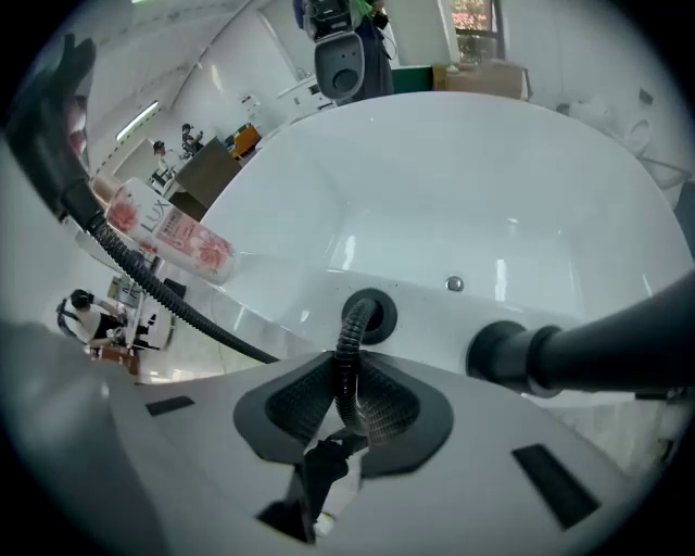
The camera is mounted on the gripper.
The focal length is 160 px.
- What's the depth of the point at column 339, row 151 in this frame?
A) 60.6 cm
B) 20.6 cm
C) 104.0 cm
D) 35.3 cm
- A)
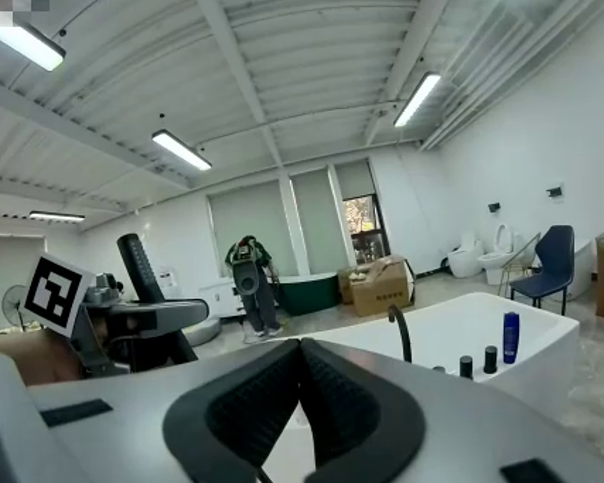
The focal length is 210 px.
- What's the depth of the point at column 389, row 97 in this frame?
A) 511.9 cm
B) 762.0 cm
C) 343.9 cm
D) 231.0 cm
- D)
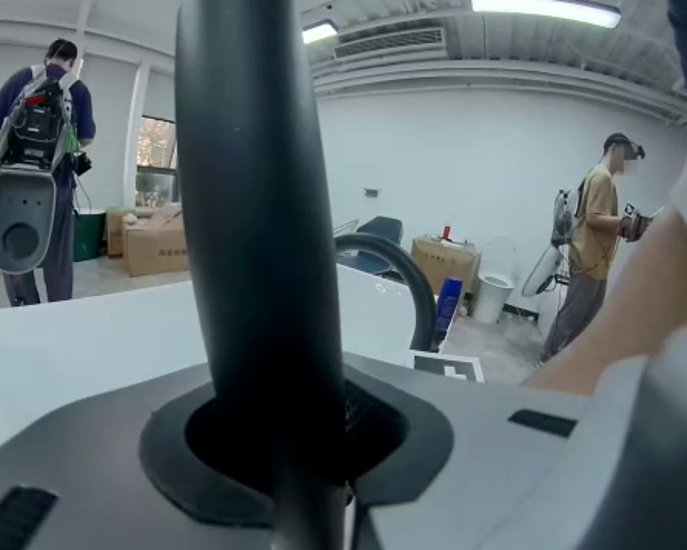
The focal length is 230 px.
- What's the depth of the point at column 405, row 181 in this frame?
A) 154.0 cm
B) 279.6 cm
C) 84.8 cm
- B)
